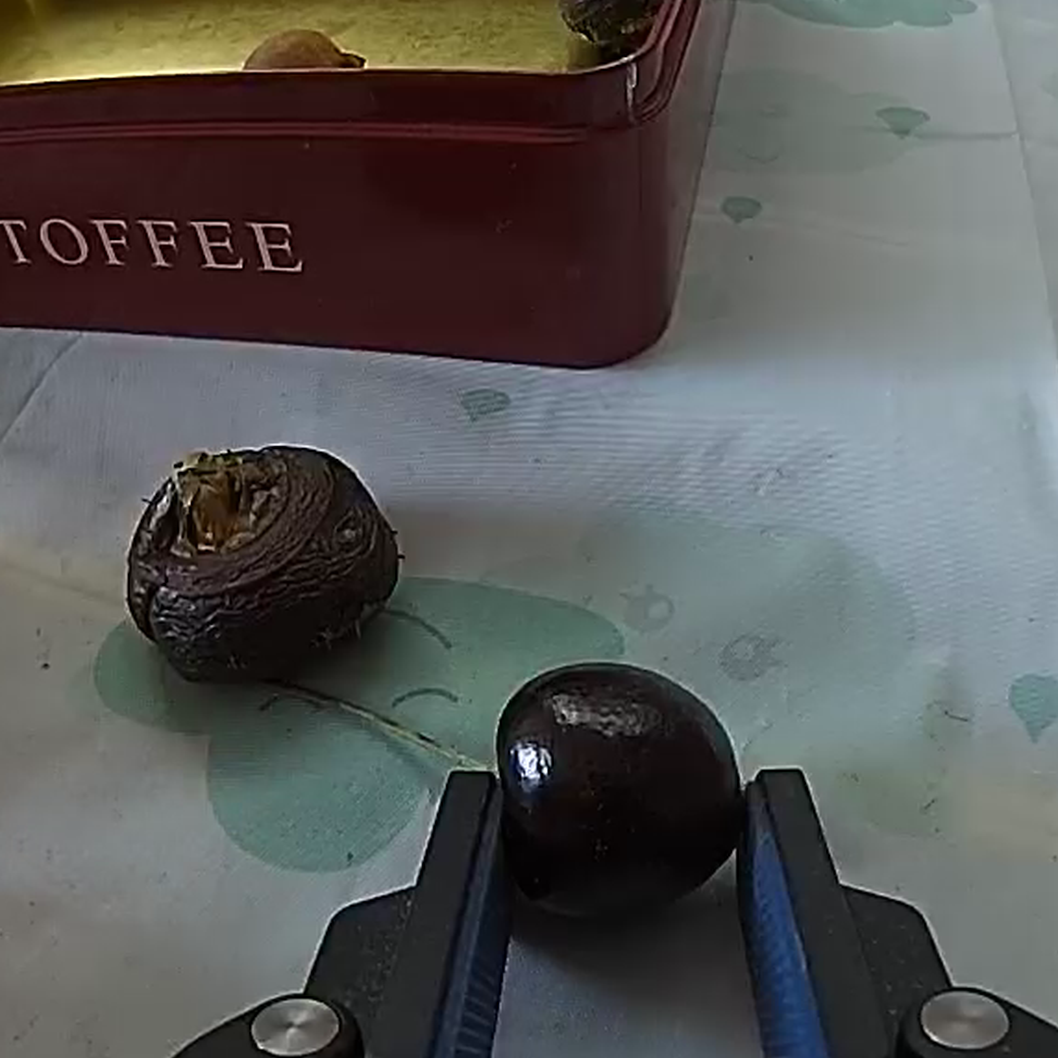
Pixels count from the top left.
farther target (the dark round fruit at (622, 779), the dark chestnut-like fruit at (261, 553)): The dark chestnut-like fruit
3D distance between the dark round fruit at (622, 779) and the dark chestnut-like fruit at (261, 553): 53 mm
the dark round fruit at (622, 779) width estimate: 24 mm
